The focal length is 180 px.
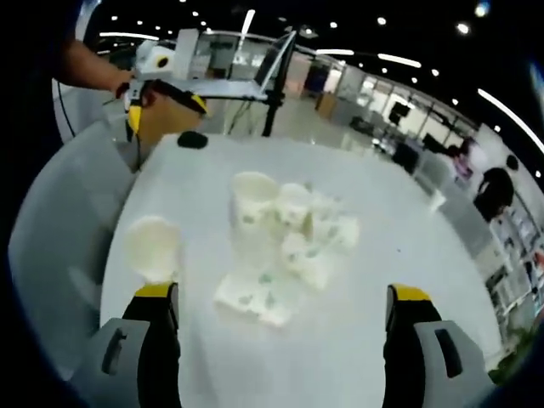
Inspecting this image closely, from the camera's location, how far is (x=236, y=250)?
0.887 ft

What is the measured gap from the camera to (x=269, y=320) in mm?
176

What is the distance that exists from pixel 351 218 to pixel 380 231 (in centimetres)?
16.4

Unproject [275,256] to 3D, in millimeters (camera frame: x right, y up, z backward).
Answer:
(-9, -79, -282)

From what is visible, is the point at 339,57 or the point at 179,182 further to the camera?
the point at 339,57

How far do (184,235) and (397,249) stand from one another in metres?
0.46

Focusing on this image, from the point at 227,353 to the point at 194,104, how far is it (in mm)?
428

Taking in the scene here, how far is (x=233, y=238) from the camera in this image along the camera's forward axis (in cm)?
28.4

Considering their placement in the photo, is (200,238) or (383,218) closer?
(200,238)

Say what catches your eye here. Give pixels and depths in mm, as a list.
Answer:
- lone cup [153, 248]: 152 mm
- taller upright cup [253, 202]: 249 mm

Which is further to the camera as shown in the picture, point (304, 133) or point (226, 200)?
point (304, 133)

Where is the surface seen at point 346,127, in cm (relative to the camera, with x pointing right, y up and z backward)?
(195.2, 240.2, -480.1)

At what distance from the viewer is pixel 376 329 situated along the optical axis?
21.4 cm

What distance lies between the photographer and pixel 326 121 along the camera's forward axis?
462.6cm

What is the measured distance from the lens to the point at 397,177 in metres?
0.74

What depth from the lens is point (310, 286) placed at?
255mm

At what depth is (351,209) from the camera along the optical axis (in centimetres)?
43.1

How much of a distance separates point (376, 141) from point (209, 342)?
570.8 cm
